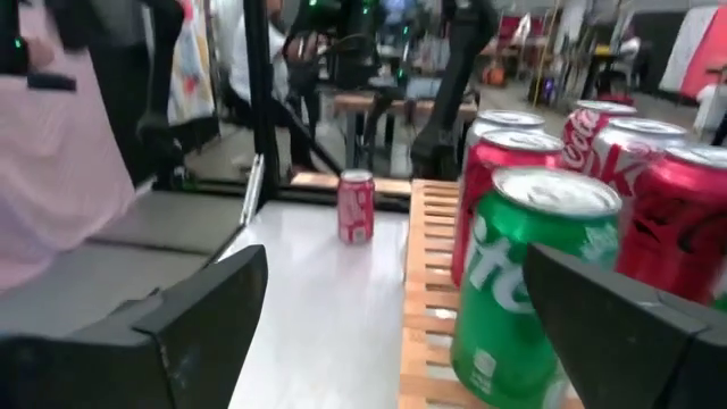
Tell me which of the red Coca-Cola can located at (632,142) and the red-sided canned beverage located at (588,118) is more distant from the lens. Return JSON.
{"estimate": "red-sided canned beverage"}
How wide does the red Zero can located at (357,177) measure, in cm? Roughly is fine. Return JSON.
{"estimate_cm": 6}
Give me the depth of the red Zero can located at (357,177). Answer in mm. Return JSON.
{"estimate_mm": 627}
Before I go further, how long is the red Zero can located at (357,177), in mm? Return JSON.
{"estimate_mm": 130}
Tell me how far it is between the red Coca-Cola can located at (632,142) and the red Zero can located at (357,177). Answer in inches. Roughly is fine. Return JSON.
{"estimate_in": 16}
